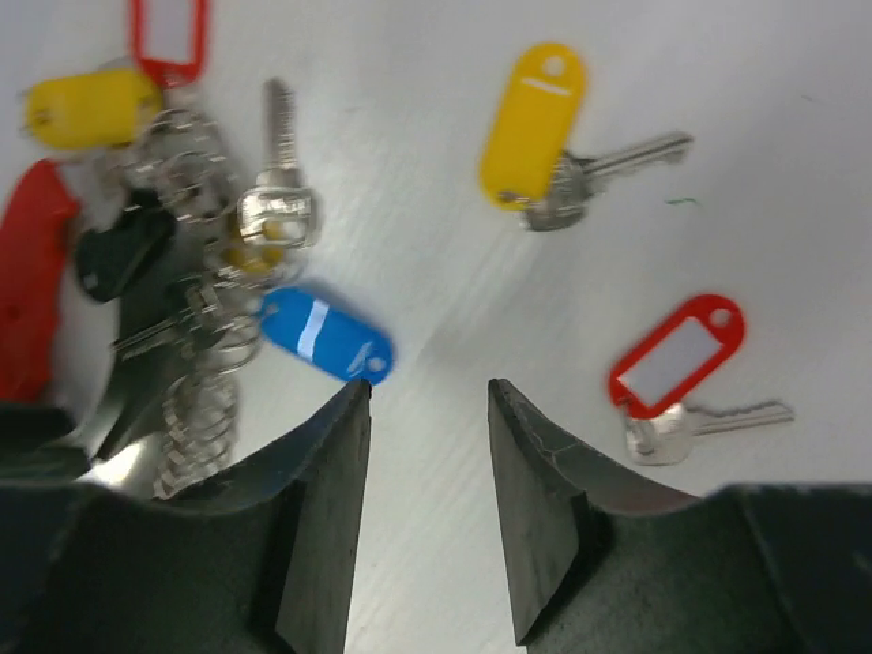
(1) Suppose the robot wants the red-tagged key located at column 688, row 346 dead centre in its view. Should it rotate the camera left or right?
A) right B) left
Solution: A)
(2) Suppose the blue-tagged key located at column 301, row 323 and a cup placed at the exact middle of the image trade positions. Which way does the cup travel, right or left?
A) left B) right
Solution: A)
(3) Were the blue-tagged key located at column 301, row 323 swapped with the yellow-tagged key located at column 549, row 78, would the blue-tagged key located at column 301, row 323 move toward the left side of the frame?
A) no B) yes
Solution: A)
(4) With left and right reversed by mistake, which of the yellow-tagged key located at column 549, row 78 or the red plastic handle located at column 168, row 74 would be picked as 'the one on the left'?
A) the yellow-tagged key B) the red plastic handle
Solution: A)
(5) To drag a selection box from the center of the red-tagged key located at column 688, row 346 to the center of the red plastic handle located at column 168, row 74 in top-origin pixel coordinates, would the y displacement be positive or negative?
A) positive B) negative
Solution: B)
